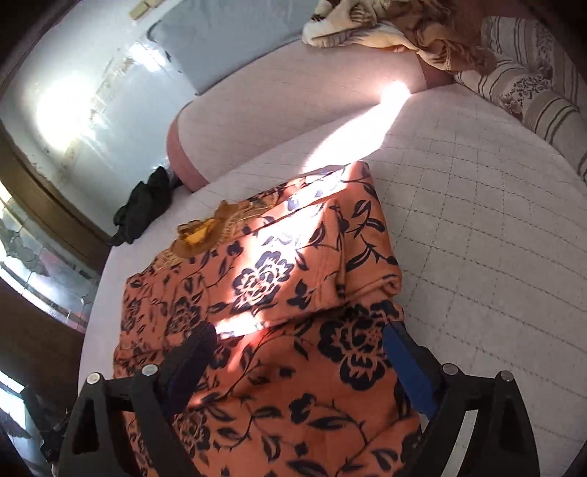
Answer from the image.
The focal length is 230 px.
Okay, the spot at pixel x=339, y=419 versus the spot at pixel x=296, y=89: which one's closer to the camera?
the spot at pixel x=339, y=419
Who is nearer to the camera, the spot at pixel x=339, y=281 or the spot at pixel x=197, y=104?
the spot at pixel x=339, y=281
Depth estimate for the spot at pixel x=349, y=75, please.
13.9 inches
